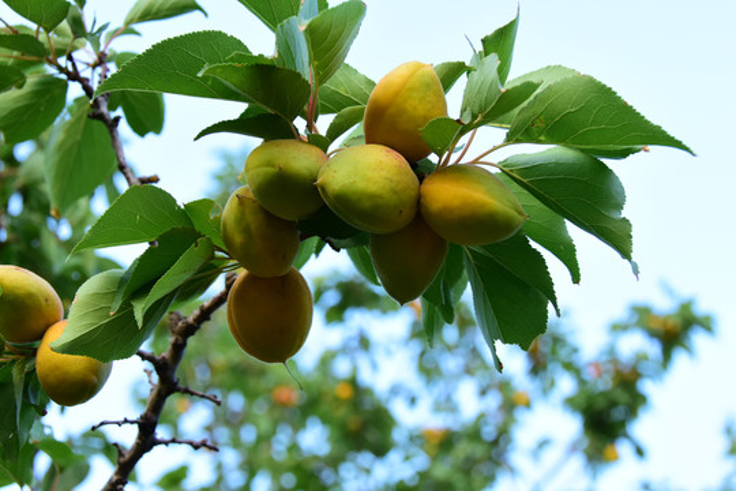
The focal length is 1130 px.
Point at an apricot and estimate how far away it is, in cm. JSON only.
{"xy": [469, 205], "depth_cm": 46.7}
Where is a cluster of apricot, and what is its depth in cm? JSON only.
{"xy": [361, 203], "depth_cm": 46.2}
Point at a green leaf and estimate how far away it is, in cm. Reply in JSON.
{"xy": [585, 119], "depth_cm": 49.2}
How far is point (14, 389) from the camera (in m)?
0.568
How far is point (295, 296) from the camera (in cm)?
53.2
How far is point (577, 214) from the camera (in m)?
0.515
